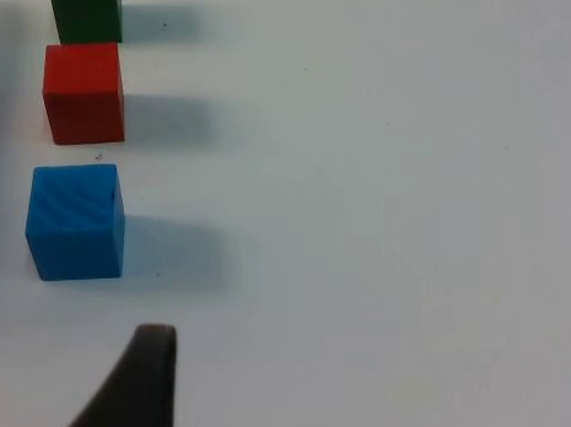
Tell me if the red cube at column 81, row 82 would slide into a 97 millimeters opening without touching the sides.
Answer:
yes
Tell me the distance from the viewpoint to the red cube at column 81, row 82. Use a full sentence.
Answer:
The depth of the red cube at column 81, row 82 is 496 millimeters.
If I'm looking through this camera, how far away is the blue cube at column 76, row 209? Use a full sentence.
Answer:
The camera sees the blue cube at column 76, row 209 at a depth of 423 millimeters.
